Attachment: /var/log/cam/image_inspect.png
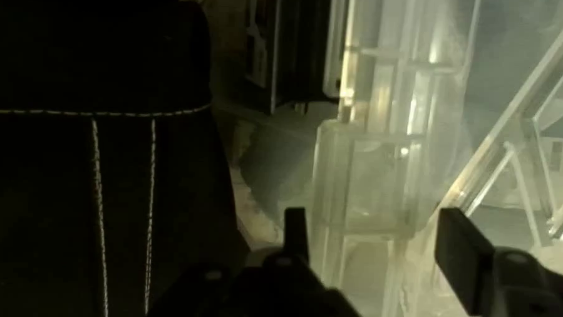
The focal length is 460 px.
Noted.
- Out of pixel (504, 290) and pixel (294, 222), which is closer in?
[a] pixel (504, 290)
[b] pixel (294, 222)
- a
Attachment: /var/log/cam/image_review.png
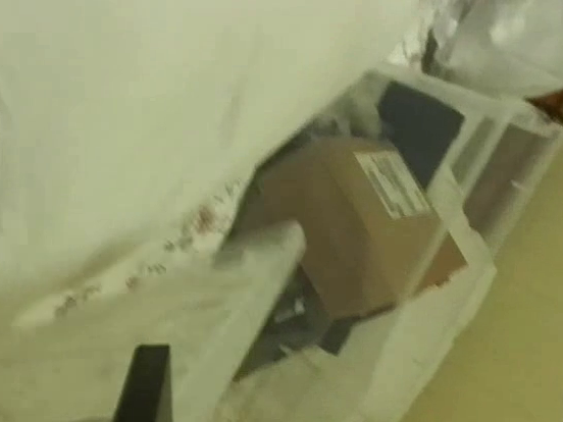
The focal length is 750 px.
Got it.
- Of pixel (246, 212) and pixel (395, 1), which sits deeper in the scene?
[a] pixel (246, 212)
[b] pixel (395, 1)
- a
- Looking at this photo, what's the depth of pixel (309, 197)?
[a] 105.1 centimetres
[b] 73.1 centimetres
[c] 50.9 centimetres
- a
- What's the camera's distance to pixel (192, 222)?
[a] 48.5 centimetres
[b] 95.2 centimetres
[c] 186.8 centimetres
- b
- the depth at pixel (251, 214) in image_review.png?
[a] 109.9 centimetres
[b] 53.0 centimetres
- a
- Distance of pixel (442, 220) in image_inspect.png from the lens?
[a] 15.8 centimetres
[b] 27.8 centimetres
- a
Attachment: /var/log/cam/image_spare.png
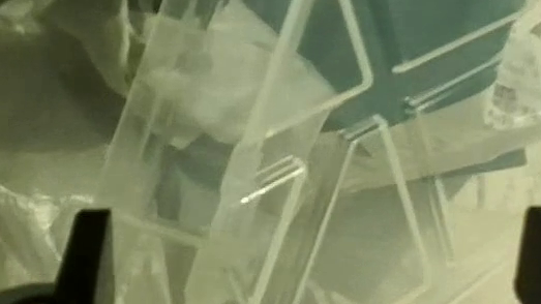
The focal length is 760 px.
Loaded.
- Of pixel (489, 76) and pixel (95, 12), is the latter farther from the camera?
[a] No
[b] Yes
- a
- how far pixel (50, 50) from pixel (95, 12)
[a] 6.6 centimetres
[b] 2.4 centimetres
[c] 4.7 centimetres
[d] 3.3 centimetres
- a
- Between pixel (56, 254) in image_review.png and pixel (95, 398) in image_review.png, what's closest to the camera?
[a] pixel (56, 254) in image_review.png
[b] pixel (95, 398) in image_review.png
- a
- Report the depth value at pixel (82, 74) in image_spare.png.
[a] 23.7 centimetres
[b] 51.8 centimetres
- a
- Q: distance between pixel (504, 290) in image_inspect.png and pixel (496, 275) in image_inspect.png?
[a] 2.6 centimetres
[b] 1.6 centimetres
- b
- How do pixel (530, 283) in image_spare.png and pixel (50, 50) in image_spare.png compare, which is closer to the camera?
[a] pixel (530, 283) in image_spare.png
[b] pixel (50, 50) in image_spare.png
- a
